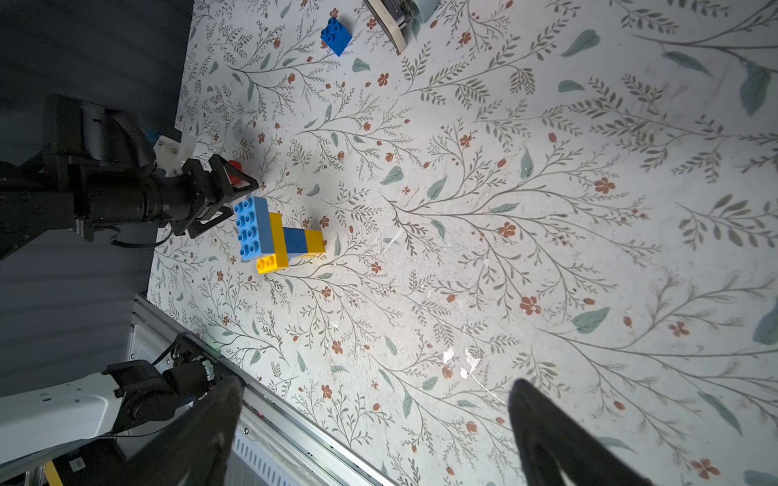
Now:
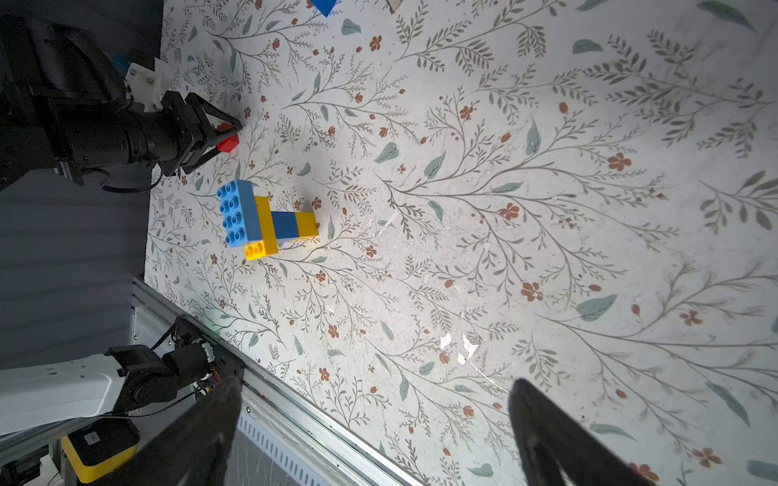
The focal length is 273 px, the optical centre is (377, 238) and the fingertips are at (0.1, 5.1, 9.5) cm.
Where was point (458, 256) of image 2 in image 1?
[460, 272]
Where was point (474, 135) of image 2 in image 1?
[473, 160]
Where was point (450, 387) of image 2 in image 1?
[453, 402]
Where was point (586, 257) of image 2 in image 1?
[579, 272]
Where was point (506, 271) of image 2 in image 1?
[505, 286]
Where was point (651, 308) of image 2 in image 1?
[642, 320]
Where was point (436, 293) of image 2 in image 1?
[438, 307]
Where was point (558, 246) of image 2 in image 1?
[552, 262]
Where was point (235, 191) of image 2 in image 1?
[252, 207]
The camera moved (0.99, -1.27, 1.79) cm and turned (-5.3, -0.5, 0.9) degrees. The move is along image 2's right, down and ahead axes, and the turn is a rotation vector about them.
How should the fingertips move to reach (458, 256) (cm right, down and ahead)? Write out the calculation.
Same point in image 1: (460, 272)
Lens distortion: small, but non-square pixels can throw off triangulation
Estimated depth ~ 29.7 cm
Right of the camera = (x - centre x) * depth / focal length = (458 - 377) * 29.7 / 273 = 8.8 cm
Down from the camera = (y - centre y) * depth / focal length = (256 - 238) * 29.7 / 273 = 2.0 cm
Offset = (right, down, depth) - fingertips = (8.8, 2.0, 29.7) - (0.1, 5.1, 9.5) = (8.7, -3.1, 20.2) cm
Between the fingers? no
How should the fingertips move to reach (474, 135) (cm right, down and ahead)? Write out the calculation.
Same point in image 1: (473, 160)
Lens distortion: small
With the camera's turn undone = (473, 160) rotated by (5.3, 0.5, -0.9) degrees = (477, 130)
Parallax in y = 130 - 135 = -5 px, too small to triangulate
Estimated depth ~ 28.4 cm
Right of the camera ~ 10.2 cm
Down from the camera ~ -10.0 cm
Offset = (right, down, depth) - fingertips = (10.2, -10.0, 28.4) - (0.1, 5.1, 9.5) = (10.1, -15.1, 18.9) cm
Between the fingers? no
